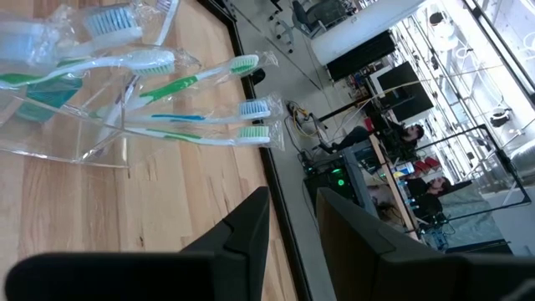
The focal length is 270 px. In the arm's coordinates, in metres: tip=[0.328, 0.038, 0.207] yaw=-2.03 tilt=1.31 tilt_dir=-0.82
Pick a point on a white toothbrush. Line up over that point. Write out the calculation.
White toothbrush: at (253, 109)
Where the gripper would land: (45, 297)
Gap right in the picture ≈ 0.031 m
Gap up in the picture ≈ 0.130 m
Picture right, in the arm's axes = (cos(yaw), sin(yaw)) = (cos(-2.03), sin(-2.03)) = (-0.443, -0.896)
Picture up, in the arm's axes = (-sin(yaw), cos(yaw)) = (0.896, -0.443)
Move = gap right × picture right + gap up × picture up = 0.031 × (-0.443, -0.896) + 0.130 × (0.896, -0.443) = (0.103, -0.085) m
Goal = tip + move = (0.328, 0.038) + (0.103, -0.085) = (0.431, -0.047) m
Distance to move = √(0.103² + (-0.085)²) = 0.134 m
Lined up before the move (within 0.02 m)? 0.134 ≥ 0.02, so no
